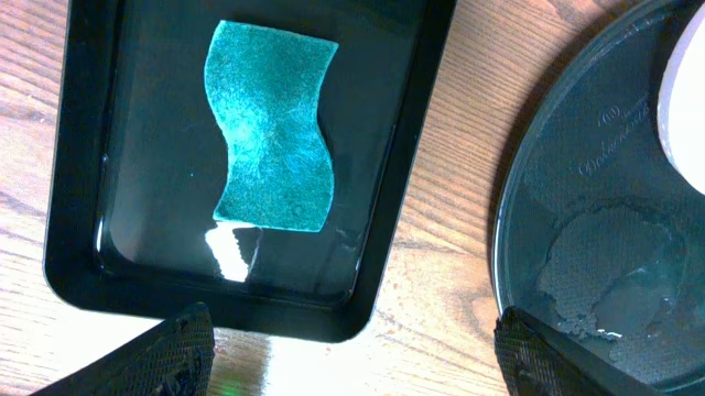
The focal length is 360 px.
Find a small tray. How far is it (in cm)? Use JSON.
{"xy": [140, 166], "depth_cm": 22.2}
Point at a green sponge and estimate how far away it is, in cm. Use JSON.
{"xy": [268, 62], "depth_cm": 19.9}
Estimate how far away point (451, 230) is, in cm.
26.9
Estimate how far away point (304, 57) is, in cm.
20.2
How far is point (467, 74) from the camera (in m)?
0.25
